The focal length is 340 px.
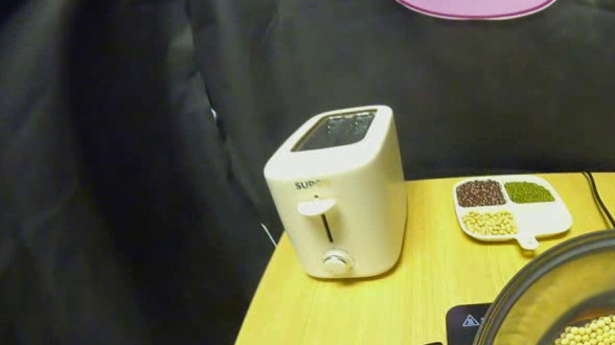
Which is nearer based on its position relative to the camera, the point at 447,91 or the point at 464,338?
the point at 464,338

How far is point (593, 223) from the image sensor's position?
32.6 cm

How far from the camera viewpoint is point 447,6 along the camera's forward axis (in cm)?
41.3

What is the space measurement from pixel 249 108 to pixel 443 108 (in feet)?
1.068

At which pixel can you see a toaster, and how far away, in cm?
(339,192), 32.8 cm

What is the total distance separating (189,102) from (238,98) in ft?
0.305

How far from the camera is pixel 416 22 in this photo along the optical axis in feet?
1.455

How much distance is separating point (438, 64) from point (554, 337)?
0.444 meters

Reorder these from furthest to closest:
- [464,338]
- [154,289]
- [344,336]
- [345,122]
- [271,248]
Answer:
[271,248] → [154,289] → [345,122] → [344,336] → [464,338]

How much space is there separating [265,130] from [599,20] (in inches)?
23.05

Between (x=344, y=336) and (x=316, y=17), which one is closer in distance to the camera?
(x=344, y=336)

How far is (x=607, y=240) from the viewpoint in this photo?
153 mm

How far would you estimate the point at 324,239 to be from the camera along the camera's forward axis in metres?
0.357

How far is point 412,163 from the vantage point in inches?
21.90

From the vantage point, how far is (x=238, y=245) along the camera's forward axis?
0.681 meters

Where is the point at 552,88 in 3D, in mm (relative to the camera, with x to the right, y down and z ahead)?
(353, -173, 402)

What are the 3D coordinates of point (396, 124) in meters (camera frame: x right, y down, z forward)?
(0.141, -0.091, 0.532)

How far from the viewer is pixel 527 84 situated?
0.417 metres
